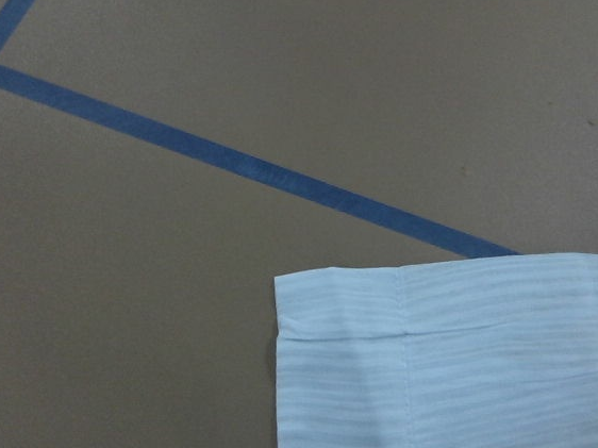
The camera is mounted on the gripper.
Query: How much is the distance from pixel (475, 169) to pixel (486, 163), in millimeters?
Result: 7
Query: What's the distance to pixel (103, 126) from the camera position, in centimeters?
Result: 20.1
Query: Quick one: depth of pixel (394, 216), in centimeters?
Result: 20.0
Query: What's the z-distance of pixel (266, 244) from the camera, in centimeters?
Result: 19.1
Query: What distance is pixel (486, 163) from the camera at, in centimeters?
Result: 21.2
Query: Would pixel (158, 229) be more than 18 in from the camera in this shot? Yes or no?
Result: no
